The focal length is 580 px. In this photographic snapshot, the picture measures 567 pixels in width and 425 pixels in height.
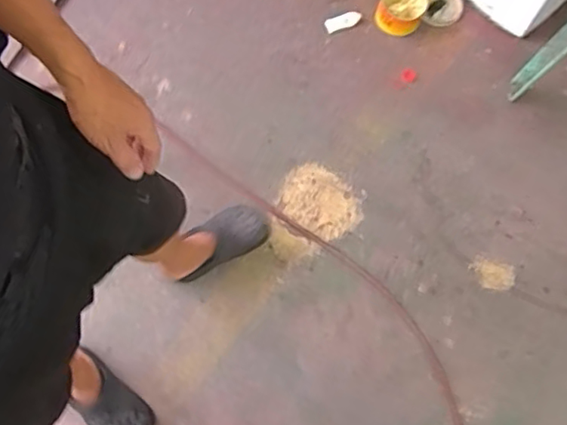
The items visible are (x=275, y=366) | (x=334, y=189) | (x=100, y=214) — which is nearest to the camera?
(x=100, y=214)

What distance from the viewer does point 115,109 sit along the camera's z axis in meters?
0.575

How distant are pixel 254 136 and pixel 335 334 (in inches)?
21.73

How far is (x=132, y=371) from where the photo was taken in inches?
50.38

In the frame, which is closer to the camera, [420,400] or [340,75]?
[420,400]

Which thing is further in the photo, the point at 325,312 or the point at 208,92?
the point at 208,92

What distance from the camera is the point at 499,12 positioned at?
63.54 inches

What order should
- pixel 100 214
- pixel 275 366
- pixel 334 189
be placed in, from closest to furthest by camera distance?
pixel 100 214
pixel 275 366
pixel 334 189

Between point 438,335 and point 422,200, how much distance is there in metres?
0.338

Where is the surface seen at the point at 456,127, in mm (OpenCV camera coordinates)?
(454, -224, 1539)

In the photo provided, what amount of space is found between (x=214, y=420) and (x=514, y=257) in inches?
32.32

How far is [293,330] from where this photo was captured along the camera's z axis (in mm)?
1350

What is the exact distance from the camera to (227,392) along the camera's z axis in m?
1.290

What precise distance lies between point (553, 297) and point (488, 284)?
0.517 feet

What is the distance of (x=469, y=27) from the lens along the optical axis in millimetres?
1639

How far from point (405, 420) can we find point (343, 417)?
141 millimetres

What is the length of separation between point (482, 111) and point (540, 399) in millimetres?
734

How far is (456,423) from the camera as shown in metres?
1.307

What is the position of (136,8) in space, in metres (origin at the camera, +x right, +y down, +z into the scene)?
(-0.414, -0.573, 1.617)

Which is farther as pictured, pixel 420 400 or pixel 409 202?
pixel 409 202

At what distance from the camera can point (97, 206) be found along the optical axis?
2.064 ft

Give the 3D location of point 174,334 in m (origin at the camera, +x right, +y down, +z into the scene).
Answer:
(-0.251, 0.281, 1.317)

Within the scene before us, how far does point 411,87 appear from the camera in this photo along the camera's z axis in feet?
5.160
